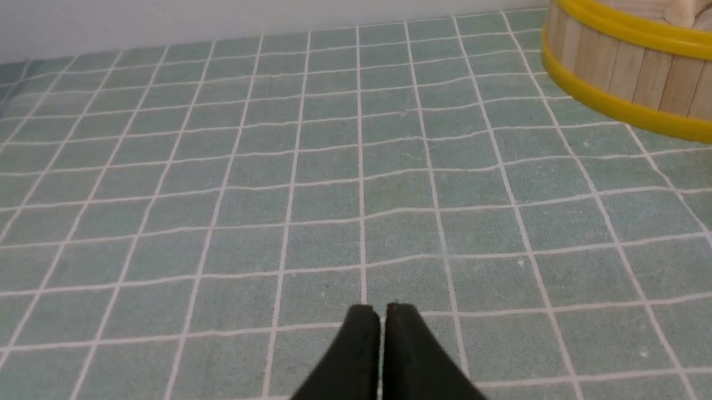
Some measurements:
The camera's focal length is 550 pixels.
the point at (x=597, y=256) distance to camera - 30.4 cm
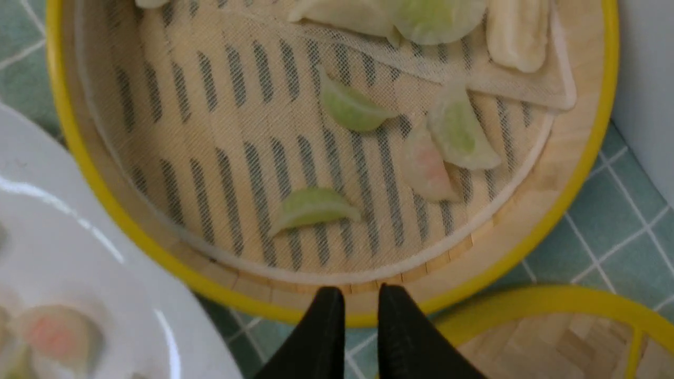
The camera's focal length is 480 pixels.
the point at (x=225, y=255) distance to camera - 24.7 cm
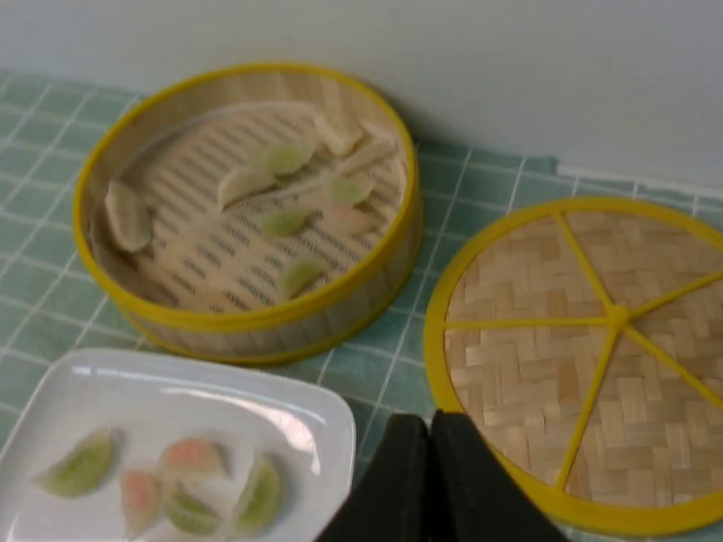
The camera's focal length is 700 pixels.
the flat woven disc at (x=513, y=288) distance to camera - 50.4 cm
